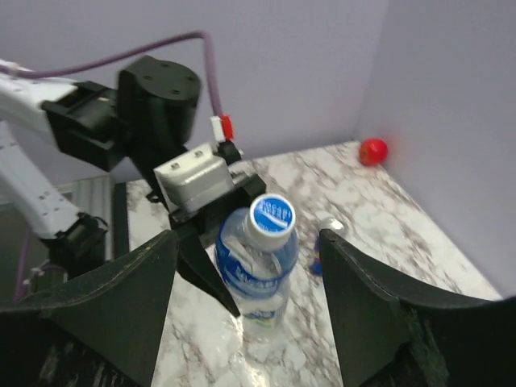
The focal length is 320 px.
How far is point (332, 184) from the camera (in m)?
0.860
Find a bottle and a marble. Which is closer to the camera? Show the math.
Bottle: at (256, 239), depth ≈ 19.9 cm
Marble: at (205, 351), depth ≈ 54.3 cm
Compare the depths: 19.9 < 54.3
Answer: bottle
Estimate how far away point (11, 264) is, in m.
0.648
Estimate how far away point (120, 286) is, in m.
0.089
